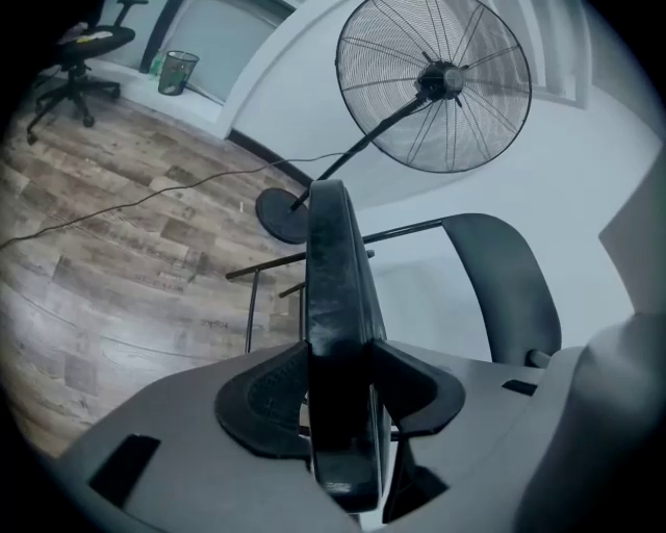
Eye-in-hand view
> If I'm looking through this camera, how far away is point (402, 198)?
Estimated at 80.3 cm.
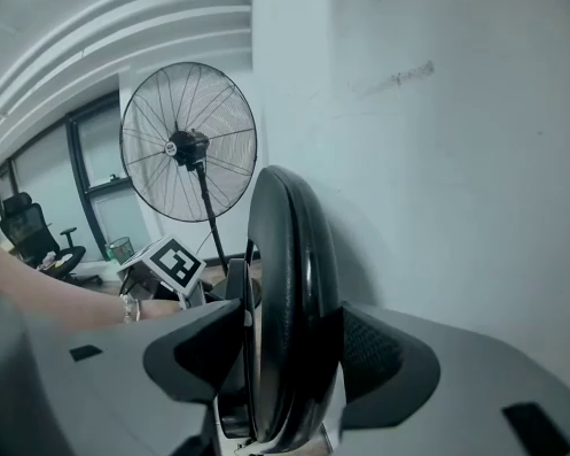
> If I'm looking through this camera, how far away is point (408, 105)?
Estimated at 8.0 cm.
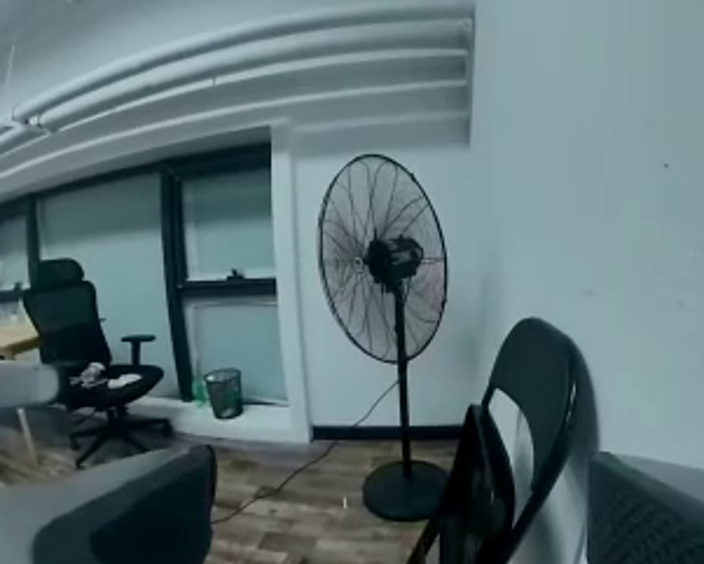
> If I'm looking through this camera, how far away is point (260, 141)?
Estimated at 206.9 cm.
